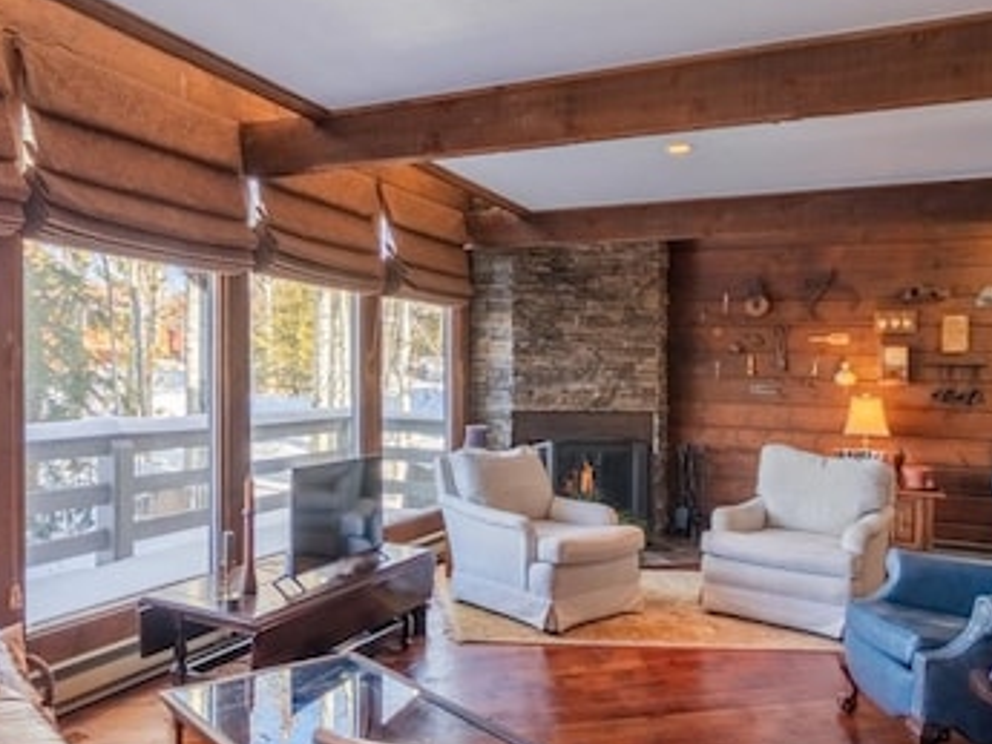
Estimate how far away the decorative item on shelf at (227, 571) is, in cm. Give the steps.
Endpoints: (229, 528), (229, 604)
Real size ≈ 29.8 cm
Size in the image = 604 − 528 = 76 px
Focal length ≈ 890 px
Depth = focal length × real size / size in the image = 890 × 29.8 / 76 = 349.0 cm
